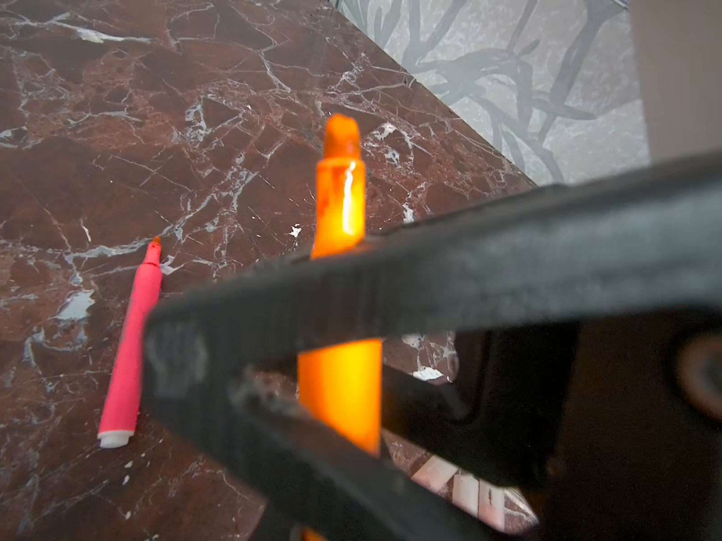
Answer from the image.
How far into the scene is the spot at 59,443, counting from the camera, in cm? 14.3 centimeters
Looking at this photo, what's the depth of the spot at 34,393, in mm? 148 millimeters
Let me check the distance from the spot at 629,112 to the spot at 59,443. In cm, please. 69.4 centimeters
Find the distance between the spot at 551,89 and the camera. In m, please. 0.505 meters
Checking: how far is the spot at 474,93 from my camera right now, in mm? 572 millimeters
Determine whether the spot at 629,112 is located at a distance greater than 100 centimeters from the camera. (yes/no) No
